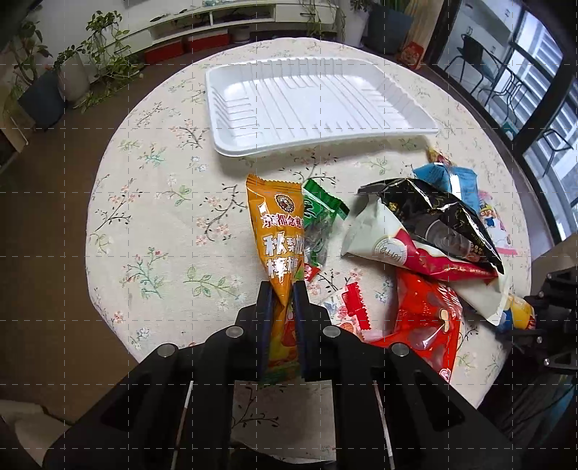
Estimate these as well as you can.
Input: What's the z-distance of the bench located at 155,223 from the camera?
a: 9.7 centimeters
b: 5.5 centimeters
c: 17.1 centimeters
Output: c
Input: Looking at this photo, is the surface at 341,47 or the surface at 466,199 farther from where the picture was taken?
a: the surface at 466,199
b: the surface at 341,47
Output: b
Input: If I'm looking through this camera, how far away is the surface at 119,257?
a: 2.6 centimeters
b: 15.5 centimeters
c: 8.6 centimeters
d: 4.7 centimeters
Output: b
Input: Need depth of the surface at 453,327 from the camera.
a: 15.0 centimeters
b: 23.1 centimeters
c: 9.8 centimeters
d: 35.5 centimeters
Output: c
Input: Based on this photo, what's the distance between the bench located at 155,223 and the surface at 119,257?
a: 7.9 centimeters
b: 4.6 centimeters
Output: b
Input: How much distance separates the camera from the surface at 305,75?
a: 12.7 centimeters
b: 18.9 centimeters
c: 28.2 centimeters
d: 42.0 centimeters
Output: c
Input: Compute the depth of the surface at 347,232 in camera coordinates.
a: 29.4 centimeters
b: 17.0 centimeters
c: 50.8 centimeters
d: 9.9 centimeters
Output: b
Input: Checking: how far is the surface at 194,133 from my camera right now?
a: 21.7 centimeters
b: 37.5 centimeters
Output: a
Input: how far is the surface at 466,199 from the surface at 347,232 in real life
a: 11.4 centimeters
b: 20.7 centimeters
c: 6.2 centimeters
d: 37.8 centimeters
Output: a
